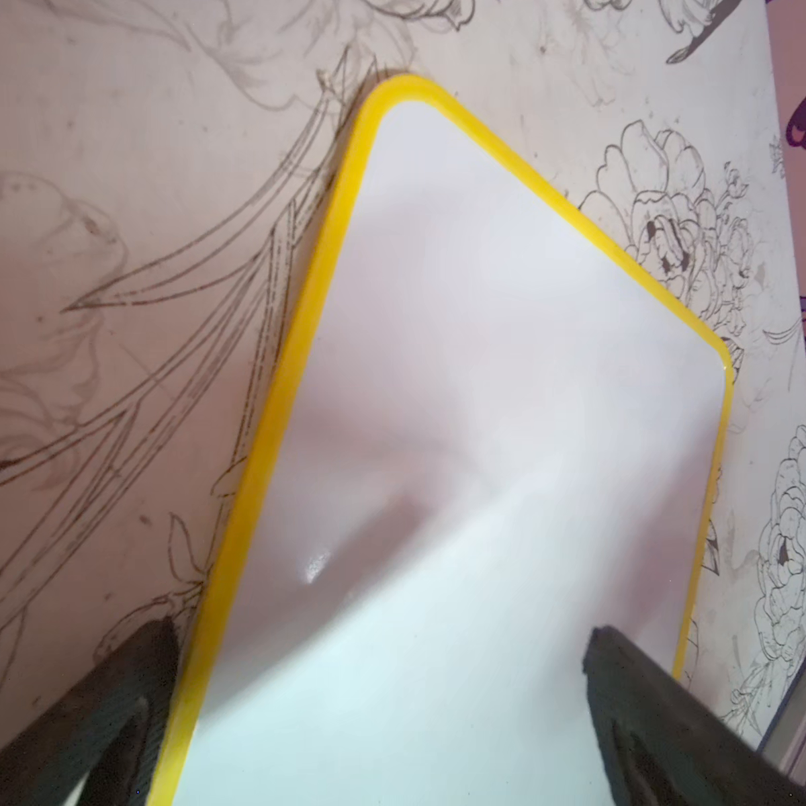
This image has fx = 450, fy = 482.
### The whiteboard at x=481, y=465 - right of the hand or not? Reply YES or NO.
YES.

### What depth would a depth sensor at the camera report for the whiteboard? Report lengths in centimeters. Reply in plain English.
That's 13.4 cm.

